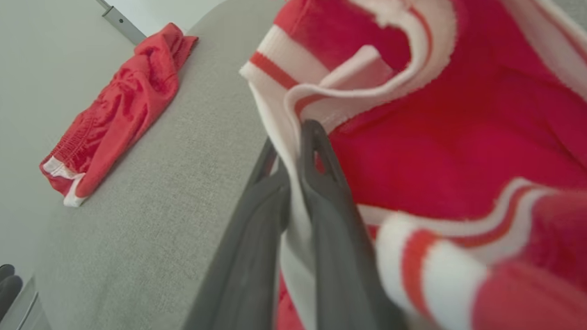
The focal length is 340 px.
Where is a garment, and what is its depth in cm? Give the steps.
Pixel: (109, 126)
Endpoints: (55, 189), (186, 35)
Size in the image = sqrt((186 - 55)^2 + (189 - 35)^2) = 202 px
Physical size ≈ 25.4 cm
Depth = focal length * physical size / size in the image = 340 * 25.4 / 202 = 42.8 cm
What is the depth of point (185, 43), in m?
0.48
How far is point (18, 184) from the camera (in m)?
0.84
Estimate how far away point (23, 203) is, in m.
0.84
